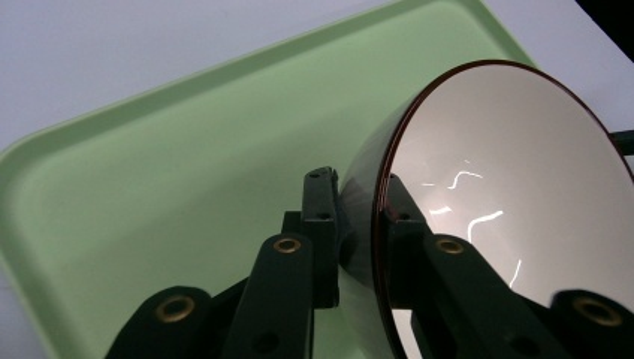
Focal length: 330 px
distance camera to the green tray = 16 cm.
